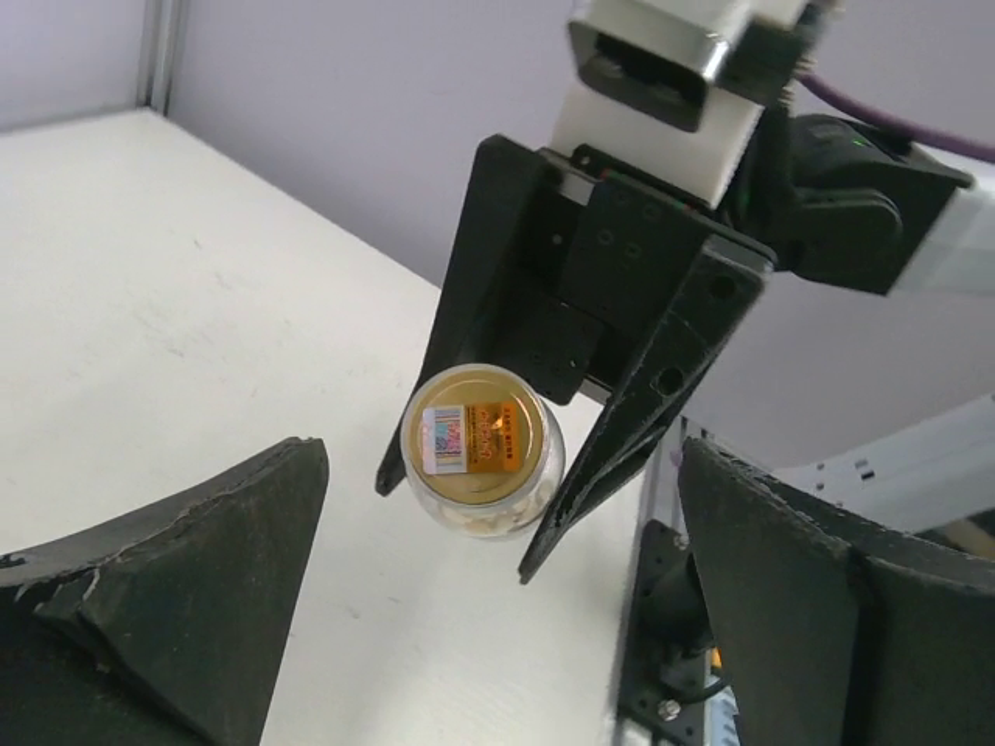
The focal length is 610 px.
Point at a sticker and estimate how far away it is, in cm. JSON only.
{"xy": [471, 439], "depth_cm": 16.1}
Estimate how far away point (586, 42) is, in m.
0.161
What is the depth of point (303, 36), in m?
0.661
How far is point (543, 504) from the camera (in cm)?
18.5
